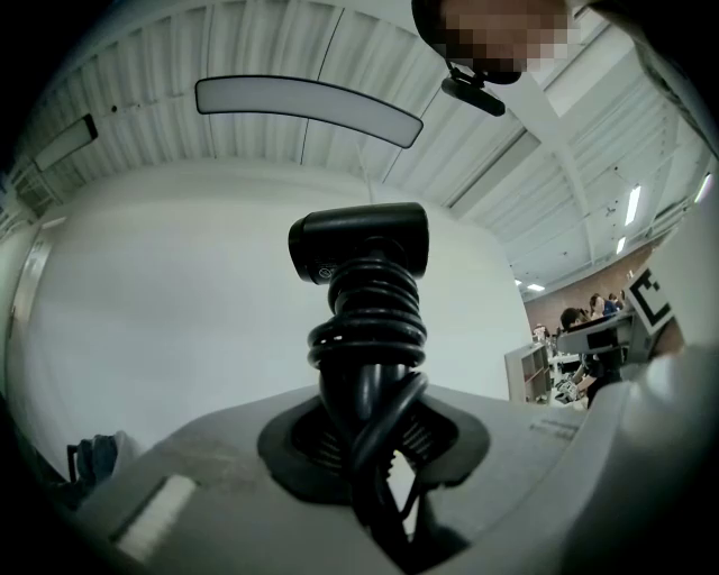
How far is the spot at <240, 179> from me, looking through this camera? Use a full sentence.
The range from the camera to the spot at <240, 179> is 85.4 centimeters.
What is the distance between the camera and the spot at <340, 165>? Use a full sentence.
In this image, the depth of the spot at <340, 165> is roughly 115.8 centimeters.
Tell me the distance between the spot at <374, 225> and the spot at <311, 222>. Use a full sentence.
The estimated distance from the spot at <311, 222> to the spot at <374, 225> is 4.9 centimeters.
How far into the scene is the spot at <374, 225>, counting from the camera? Use a full sentence.
The distance from the camera to the spot at <374, 225> is 11.6 centimeters.
Of the spot at <449, 346> and the spot at <262, 266>, which sits deeper in the scene? Use a full sentence.
Between the spot at <449, 346> and the spot at <262, 266>, the one lying at greater depth is the spot at <449, 346>.
30 centimeters — is the spot at <311, 222> closer than that to the camera? Yes or no?
yes
